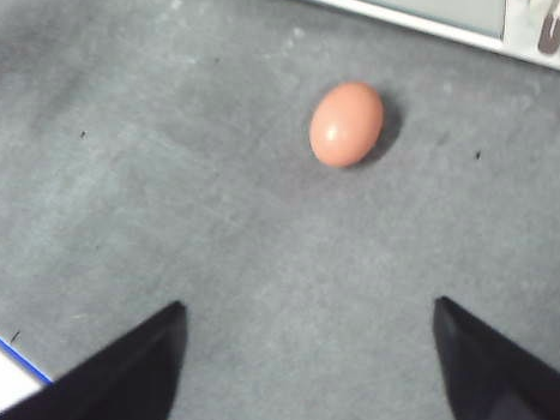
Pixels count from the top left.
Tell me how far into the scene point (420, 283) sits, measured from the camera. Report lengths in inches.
12.3 in
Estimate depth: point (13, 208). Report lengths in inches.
17.0 in
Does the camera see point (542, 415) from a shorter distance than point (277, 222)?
Yes
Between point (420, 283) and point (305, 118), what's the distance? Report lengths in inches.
5.6 in
